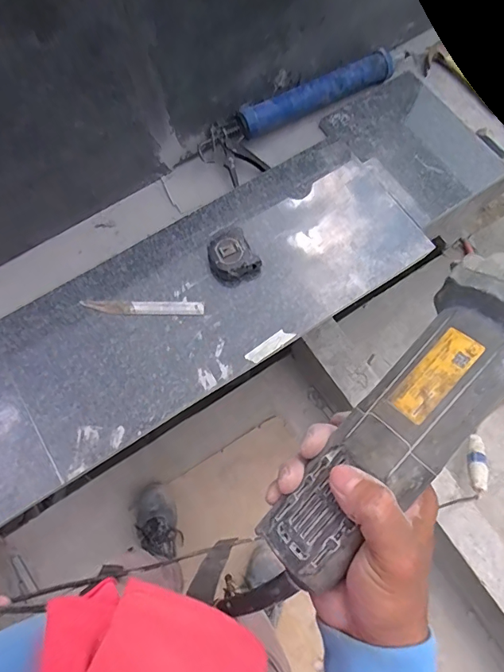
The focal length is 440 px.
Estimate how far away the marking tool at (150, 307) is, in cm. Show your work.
Opposite edges: (83, 306), (204, 306)
Real span parallel to the image plane ≈ 22.2 cm
Span in pixels = 204 - 83 = 121 px
Distance from the camera = focal length · real span / span in pixels = 440 · 22.2 / 121 = 80.7 cm
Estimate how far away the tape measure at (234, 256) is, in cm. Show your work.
Opposite edges: (217, 232), (248, 280)
Real span parallel to the image plane ≈ 10.7 cm
Span in pixels = √((248 - 217)² + (280 - 232)²) = 57 px
Distance from the camera = focal length · real span / span in pixels = 440 · 10.7 / 57 = 82.6 cm
